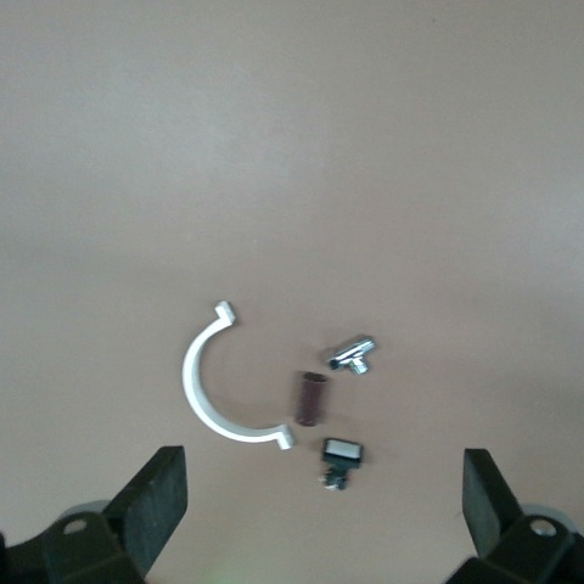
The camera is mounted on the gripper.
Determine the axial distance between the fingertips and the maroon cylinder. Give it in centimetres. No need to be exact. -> The maroon cylinder: 40 centimetres.
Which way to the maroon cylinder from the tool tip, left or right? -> My answer: left.
